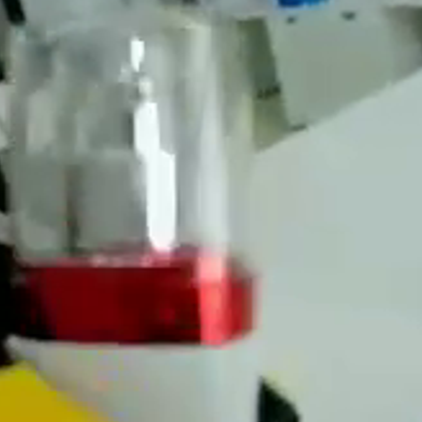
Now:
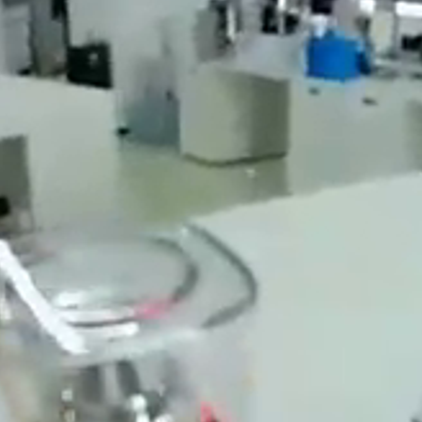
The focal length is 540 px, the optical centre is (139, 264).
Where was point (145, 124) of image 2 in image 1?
hidden
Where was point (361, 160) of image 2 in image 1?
[355, 75]
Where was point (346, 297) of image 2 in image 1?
out of view
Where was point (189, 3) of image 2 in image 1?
out of view
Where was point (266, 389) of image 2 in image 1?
out of view
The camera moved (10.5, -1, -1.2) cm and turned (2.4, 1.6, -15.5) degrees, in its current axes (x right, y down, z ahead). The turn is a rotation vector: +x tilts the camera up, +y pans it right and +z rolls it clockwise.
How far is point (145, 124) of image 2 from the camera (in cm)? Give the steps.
Match in image 1: hidden, so can't triangulate
Depth ~ 452.1 cm
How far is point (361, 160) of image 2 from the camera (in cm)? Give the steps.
Match in image 1: (355, 75)
Lens distortion: too large to triangulate
Depth ~ 258.8 cm
